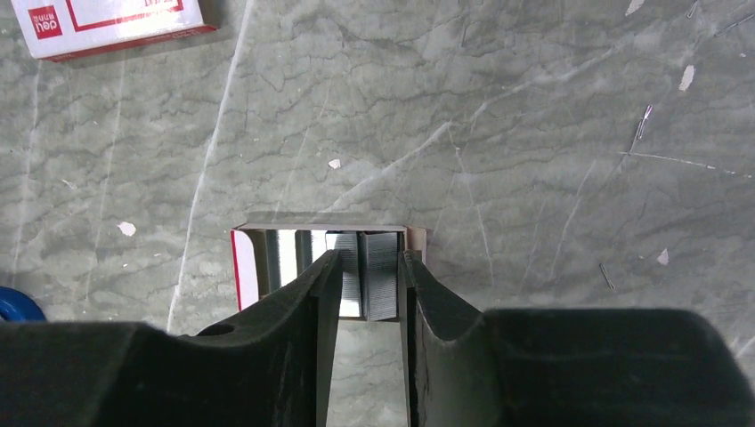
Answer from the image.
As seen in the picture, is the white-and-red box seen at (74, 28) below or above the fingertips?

Above.

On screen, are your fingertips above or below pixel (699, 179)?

Below.

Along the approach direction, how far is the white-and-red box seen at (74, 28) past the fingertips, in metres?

0.056m.

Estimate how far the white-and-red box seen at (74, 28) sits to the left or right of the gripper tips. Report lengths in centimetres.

10.6cm to the left.

